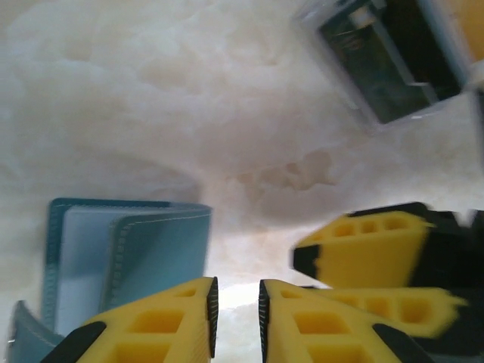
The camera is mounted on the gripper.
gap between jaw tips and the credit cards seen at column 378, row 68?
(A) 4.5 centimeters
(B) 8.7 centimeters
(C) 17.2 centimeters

(C) 17.2 centimeters

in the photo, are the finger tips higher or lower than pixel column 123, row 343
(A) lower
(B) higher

(B) higher

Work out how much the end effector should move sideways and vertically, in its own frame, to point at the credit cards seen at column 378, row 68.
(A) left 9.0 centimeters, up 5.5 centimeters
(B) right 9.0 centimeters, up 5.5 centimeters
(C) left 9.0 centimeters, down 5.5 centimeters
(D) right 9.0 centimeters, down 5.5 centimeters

(B) right 9.0 centimeters, up 5.5 centimeters

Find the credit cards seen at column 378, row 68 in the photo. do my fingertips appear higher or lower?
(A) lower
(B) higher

(A) lower

